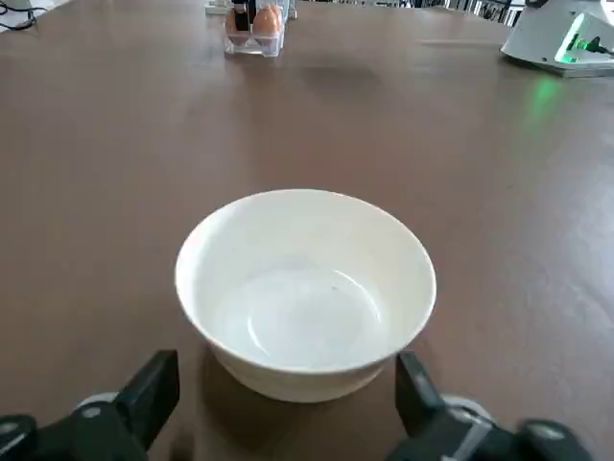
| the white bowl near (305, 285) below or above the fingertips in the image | above |
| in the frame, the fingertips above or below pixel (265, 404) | above |
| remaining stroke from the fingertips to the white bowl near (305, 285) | 0.054 meters |
